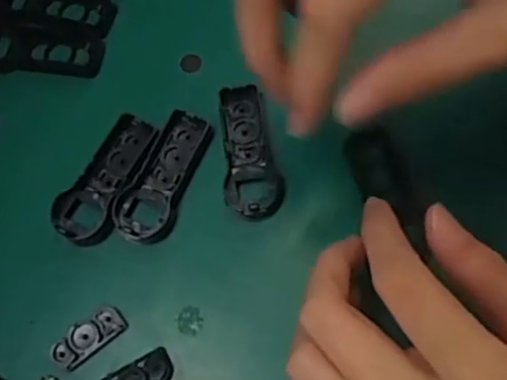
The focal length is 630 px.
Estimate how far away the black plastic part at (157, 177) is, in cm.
25.3
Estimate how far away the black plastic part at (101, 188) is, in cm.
25.2
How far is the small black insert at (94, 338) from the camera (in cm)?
23.3
